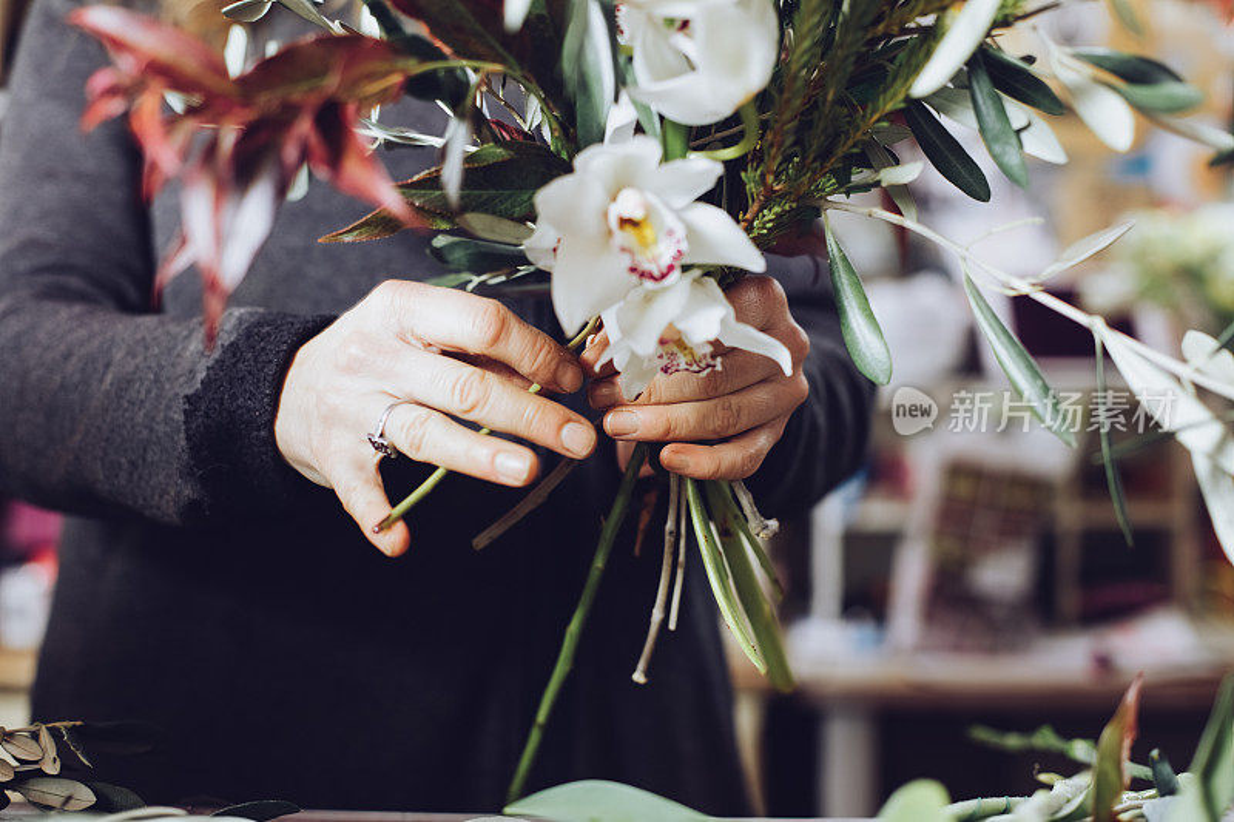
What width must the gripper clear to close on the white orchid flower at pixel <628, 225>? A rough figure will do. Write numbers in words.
Eighty-nine millimetres.

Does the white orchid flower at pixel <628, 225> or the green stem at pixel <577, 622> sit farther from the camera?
The green stem.

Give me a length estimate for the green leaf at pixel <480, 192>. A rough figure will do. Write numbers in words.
One hundred twenty-five millimetres.

